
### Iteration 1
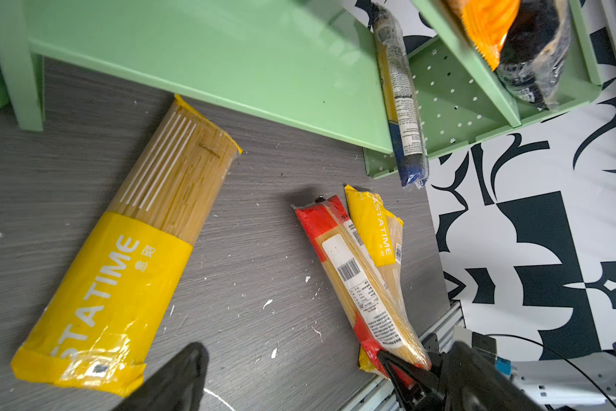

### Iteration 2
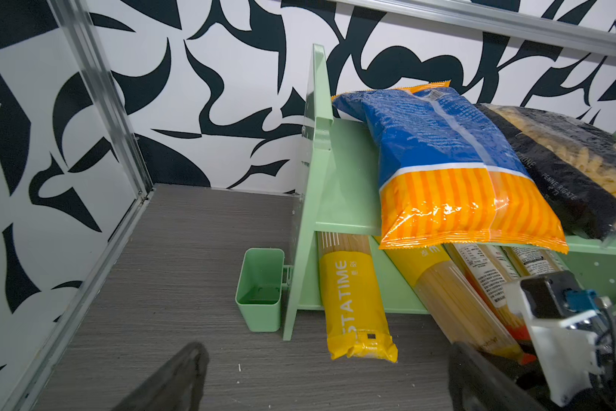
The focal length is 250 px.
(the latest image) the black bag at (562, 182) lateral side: right
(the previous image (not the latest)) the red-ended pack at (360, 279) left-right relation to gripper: right
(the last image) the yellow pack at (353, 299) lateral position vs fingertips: right: 4 cm
